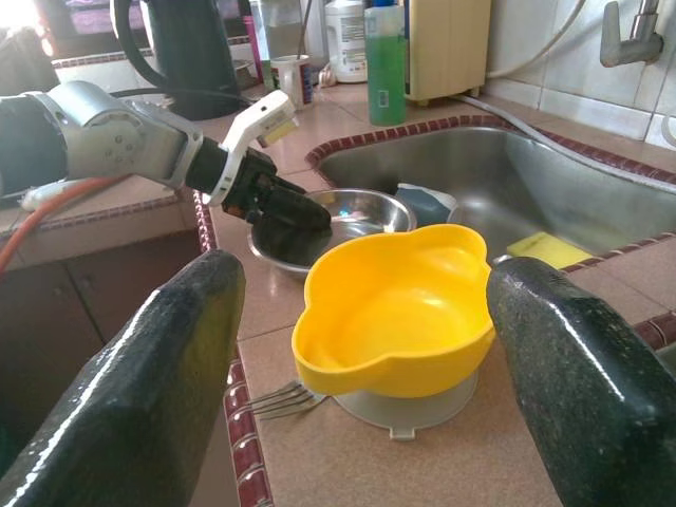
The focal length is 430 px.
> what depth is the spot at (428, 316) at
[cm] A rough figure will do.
28
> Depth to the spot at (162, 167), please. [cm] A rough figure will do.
36
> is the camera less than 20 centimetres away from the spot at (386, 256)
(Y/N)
N.
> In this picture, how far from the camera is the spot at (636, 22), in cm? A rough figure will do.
50
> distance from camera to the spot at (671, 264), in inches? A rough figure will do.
13
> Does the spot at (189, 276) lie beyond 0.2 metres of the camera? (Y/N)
N.
